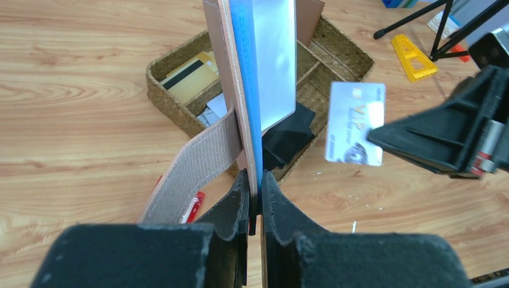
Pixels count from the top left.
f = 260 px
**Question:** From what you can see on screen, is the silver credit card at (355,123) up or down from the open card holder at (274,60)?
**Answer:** down

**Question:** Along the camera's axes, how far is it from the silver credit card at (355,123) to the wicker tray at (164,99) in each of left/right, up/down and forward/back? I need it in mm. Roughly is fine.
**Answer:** left 234 millimeters / up 44 millimeters / forward 106 millimeters

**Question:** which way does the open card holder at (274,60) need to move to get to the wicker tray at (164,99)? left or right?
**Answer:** left

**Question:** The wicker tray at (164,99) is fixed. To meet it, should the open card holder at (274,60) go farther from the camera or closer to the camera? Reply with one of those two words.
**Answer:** farther

